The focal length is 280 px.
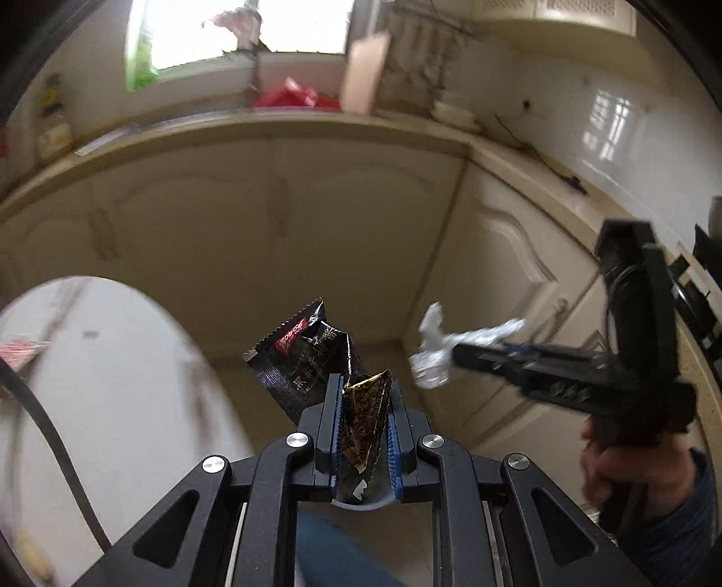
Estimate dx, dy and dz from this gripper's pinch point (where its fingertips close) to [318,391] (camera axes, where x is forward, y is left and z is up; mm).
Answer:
(16, 21, -4)

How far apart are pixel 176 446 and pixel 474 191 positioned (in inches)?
28.50

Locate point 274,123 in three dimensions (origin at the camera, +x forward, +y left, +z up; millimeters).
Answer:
(443, 160, 366)

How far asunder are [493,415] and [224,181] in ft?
2.636

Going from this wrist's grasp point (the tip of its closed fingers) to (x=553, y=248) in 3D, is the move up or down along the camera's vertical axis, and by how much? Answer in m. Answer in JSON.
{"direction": "up", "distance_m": 0.160}

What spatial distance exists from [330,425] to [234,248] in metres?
0.634

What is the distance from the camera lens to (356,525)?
701mm

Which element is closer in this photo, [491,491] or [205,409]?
[491,491]

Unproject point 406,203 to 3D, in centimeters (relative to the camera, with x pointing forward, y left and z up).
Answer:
(65.7, -11.6, 27.5)

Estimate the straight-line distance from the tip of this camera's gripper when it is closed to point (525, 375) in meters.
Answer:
0.088

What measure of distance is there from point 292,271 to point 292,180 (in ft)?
0.805

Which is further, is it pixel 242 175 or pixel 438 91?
pixel 438 91

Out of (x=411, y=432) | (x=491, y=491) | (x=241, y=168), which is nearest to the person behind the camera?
(x=491, y=491)

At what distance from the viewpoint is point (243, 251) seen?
2.080ft

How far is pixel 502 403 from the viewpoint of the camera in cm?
59.8

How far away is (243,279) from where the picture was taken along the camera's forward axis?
0.692 metres

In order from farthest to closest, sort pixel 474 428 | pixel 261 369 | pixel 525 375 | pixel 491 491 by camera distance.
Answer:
pixel 474 428 > pixel 261 369 > pixel 525 375 > pixel 491 491

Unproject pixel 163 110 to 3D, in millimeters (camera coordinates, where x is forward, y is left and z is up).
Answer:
(681, 732, 773)

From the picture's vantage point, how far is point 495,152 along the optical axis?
58.4 centimetres

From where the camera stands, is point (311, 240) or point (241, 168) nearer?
point (241, 168)

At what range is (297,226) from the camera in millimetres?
630

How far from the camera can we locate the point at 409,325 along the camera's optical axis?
1015mm

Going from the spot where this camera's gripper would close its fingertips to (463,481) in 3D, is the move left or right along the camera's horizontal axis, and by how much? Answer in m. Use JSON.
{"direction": "right", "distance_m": 0.027}

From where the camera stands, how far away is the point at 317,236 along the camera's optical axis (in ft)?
2.178

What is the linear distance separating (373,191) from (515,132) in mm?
1014

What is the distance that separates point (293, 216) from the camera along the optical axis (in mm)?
607

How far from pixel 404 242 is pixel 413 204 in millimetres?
113
